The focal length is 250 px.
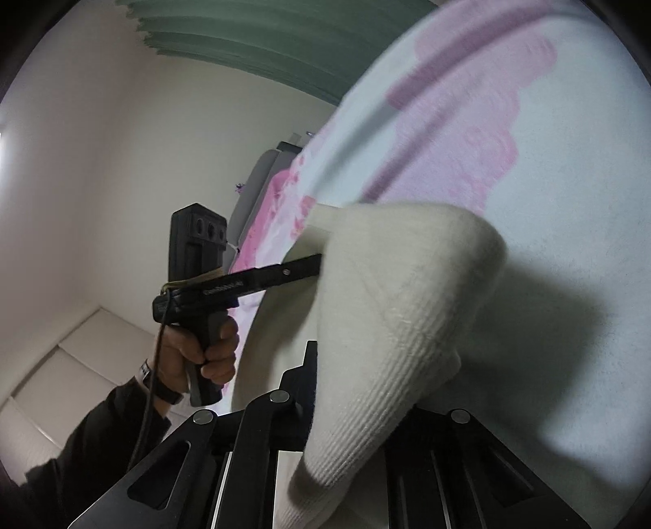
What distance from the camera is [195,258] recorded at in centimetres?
21.9

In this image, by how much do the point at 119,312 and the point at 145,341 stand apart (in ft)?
1.83

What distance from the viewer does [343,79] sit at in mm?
1342

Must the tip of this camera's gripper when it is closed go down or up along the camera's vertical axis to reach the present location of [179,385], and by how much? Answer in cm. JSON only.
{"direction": "down", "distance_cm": 7.5}

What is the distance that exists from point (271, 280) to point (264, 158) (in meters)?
1.98

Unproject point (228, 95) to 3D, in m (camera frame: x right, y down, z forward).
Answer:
(-0.891, -1.681, 1.705)

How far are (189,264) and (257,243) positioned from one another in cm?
120.5

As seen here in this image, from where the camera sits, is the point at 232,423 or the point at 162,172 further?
the point at 162,172

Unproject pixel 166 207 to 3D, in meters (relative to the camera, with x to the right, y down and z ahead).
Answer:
(-1.557, -0.705, 2.008)

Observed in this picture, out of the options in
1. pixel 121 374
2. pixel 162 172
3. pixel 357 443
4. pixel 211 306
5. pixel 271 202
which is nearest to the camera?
pixel 357 443

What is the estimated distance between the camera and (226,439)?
6.3 centimetres

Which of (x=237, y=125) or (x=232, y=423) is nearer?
(x=232, y=423)

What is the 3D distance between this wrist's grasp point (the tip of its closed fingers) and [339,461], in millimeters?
74

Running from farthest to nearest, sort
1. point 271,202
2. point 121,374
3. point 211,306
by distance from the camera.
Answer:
point 121,374 > point 271,202 > point 211,306

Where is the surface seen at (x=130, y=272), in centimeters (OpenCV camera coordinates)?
(-213.4, -7.8, 213.0)

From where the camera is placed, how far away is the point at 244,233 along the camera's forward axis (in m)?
1.91

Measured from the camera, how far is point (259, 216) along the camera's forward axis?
1520mm

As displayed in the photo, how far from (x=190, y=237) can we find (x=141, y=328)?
9.750 feet

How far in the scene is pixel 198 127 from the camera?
5.870 feet

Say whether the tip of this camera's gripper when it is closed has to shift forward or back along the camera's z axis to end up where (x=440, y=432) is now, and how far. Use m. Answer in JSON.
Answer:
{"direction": "back", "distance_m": 0.068}

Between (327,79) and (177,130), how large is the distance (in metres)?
1.46

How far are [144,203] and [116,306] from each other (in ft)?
4.17

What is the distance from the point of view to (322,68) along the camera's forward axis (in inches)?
50.02

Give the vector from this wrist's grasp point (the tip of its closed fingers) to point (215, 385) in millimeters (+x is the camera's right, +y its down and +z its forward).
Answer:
(-114, 70, 92)

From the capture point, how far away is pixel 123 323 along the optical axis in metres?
2.15

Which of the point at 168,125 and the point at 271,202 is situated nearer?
the point at 271,202

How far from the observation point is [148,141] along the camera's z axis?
173.3 cm
